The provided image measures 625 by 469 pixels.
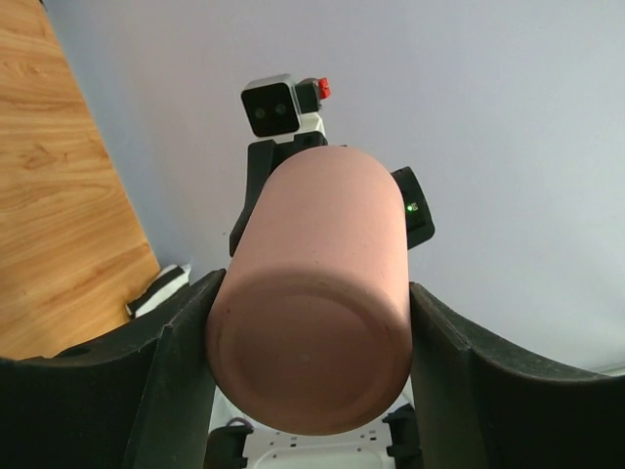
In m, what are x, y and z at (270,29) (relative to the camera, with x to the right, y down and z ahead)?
(-0.083, -0.354, 0.644)

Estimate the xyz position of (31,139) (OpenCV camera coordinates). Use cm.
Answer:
(-37.8, -13.0, 49.6)

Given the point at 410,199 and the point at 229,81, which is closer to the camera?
the point at 410,199

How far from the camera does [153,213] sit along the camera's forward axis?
74.7cm

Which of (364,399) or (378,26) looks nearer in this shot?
(364,399)

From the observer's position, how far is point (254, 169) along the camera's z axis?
0.894 ft

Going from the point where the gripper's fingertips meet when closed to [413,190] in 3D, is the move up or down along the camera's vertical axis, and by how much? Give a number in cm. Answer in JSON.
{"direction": "up", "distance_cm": 6.0}

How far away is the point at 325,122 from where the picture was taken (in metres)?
0.678

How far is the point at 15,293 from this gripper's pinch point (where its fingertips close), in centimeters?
42.7

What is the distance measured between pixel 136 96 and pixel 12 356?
0.481 metres

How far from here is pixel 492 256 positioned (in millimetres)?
727

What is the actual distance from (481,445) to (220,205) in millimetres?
709

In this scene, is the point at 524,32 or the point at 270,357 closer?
the point at 270,357

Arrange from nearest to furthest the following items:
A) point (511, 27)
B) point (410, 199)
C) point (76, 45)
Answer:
point (410, 199)
point (511, 27)
point (76, 45)

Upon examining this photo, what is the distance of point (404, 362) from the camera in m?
0.108

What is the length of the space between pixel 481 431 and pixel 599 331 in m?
0.880

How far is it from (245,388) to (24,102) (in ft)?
1.914

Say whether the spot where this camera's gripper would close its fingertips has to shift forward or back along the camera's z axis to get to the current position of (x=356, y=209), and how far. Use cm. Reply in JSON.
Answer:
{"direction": "back", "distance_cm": 2.0}

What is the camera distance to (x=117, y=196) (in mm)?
642

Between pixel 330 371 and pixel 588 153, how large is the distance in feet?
2.462

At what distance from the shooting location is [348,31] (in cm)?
63.6

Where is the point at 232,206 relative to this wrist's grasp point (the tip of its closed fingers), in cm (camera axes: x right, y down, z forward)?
(-16.4, -7.9, 58.6)

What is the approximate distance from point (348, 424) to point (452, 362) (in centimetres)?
4.7

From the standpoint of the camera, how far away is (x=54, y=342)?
0.444 meters

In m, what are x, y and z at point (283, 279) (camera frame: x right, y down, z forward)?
(-0.009, 0.011, 0.101)

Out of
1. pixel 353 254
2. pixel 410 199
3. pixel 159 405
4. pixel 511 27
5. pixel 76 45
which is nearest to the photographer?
pixel 159 405

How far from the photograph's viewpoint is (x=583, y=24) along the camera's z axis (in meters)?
0.606
